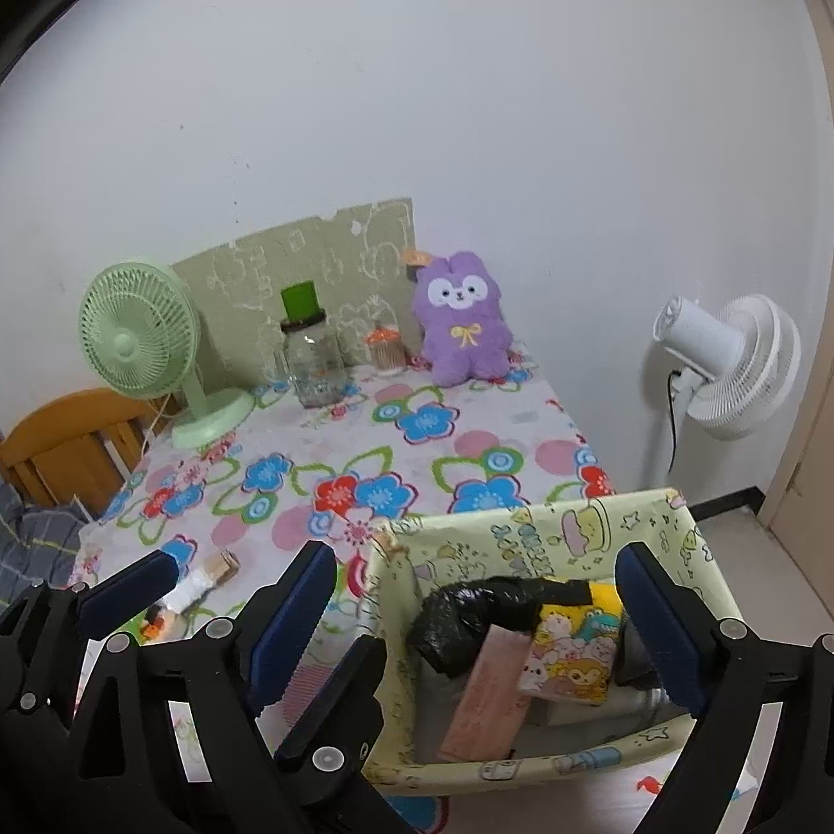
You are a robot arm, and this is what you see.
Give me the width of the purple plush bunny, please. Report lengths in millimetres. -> 119 millimeters
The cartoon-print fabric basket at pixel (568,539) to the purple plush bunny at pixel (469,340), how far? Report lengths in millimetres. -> 381 millimeters
